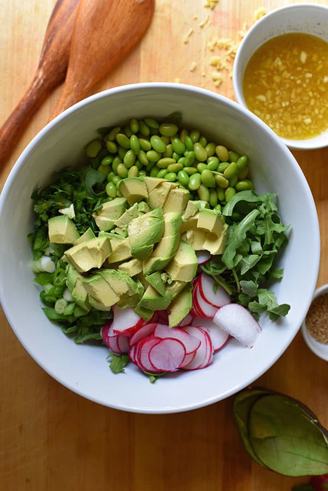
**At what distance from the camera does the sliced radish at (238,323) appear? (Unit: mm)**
Around 549 mm.

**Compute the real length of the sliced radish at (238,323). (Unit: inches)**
around 1.4 in

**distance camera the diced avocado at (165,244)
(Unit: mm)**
Approximately 527 mm.

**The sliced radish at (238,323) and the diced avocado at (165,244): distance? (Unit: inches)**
I'd say 3.3 in.

